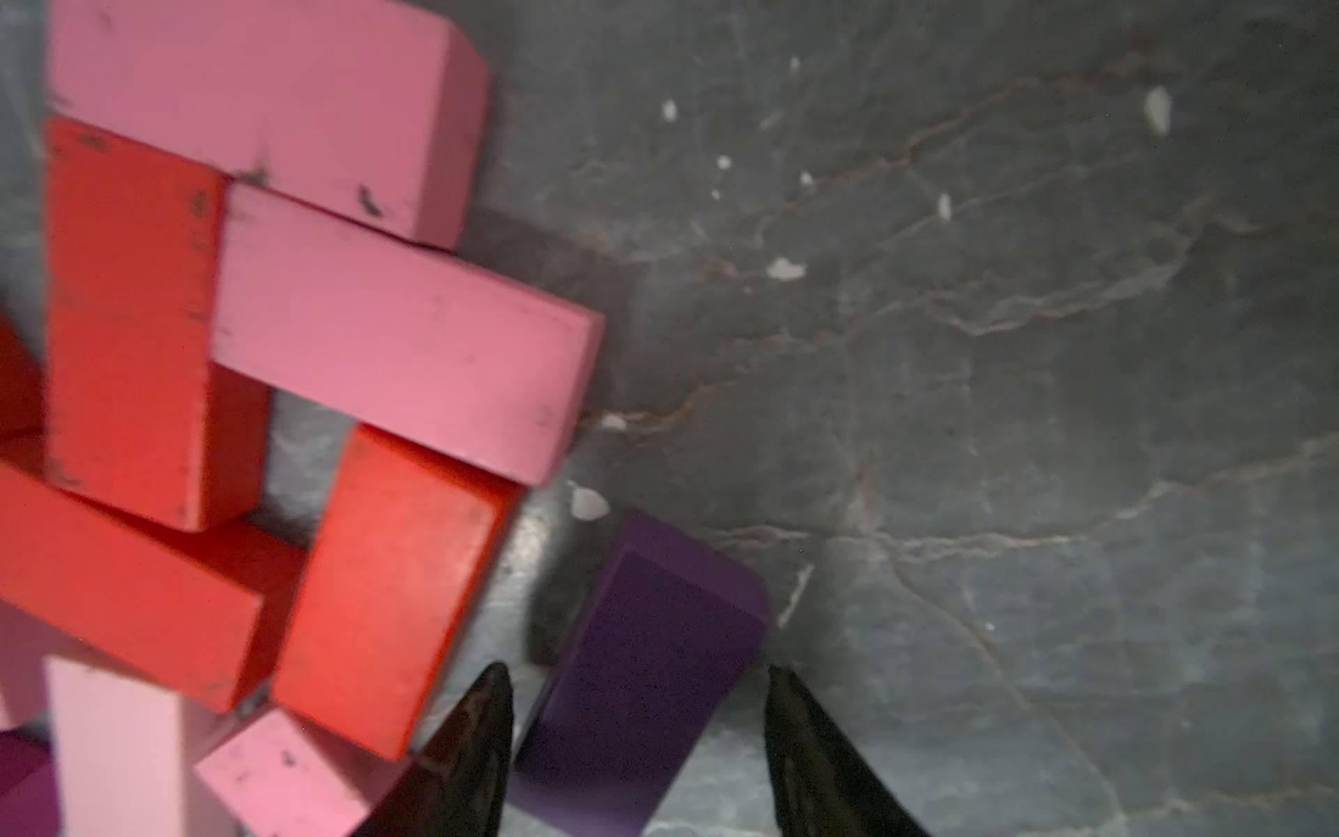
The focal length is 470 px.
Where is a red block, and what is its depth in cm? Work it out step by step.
Pixel: (390, 595)
Opposite edges: (309, 555), (464, 626)
Apparent size = √((464 - 309)² + (626 - 555)²) = 170 px
Actual size ≈ 3.1 cm
Distance = focal length × actual size / apparent size = 470 × 3.1 / 170 = 8.6 cm
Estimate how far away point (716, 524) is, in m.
0.093
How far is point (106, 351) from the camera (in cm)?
8.2
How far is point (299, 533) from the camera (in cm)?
10.2
